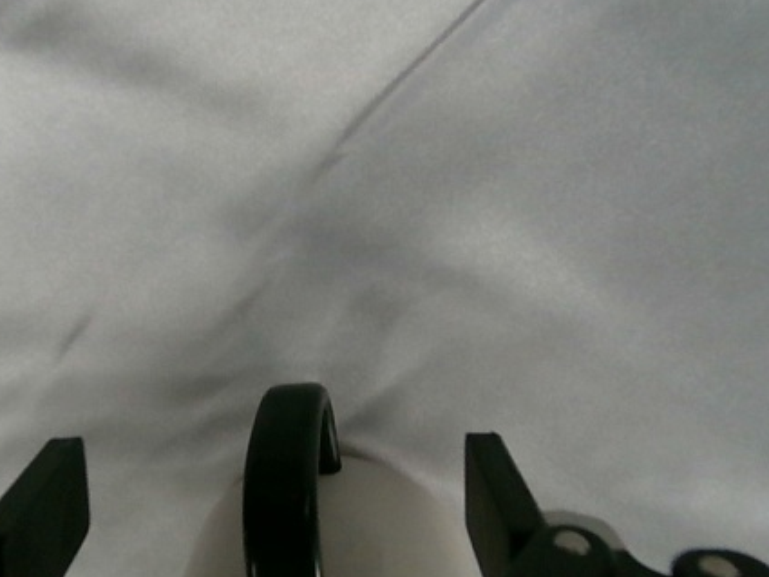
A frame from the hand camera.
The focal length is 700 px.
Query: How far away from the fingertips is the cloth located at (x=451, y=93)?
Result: 10.3 centimetres
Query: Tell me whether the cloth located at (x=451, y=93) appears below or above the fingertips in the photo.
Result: above
